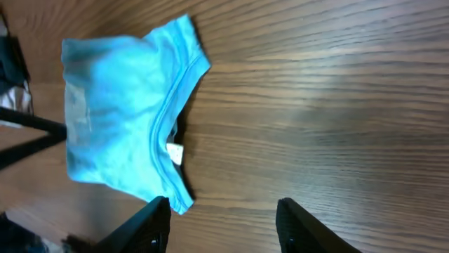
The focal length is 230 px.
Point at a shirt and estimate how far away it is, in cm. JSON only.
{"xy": [120, 112], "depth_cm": 29.0}
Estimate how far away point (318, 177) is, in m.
0.231
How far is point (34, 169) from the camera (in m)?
0.566
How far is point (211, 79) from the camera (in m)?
0.263
